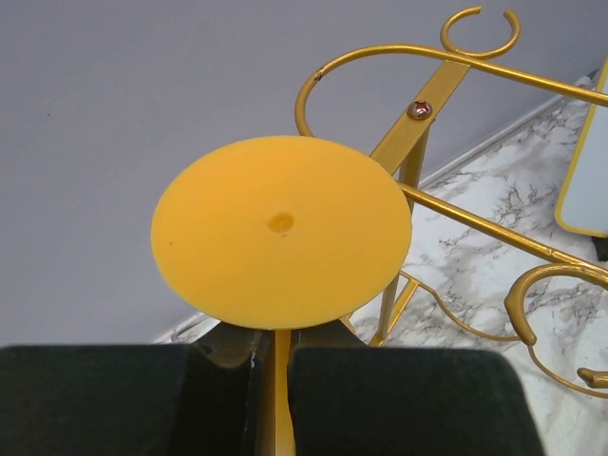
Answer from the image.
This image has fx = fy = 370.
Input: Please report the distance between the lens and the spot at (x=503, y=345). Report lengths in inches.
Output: Around 16.2 inches
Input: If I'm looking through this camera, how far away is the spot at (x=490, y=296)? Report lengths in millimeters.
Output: Around 446 millimeters
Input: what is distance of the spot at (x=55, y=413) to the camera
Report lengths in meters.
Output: Around 0.030 meters
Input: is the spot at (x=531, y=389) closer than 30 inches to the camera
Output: Yep
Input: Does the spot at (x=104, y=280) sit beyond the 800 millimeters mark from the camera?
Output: Nope
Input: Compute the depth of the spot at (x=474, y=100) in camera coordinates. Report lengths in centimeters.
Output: Around 51.4 centimeters
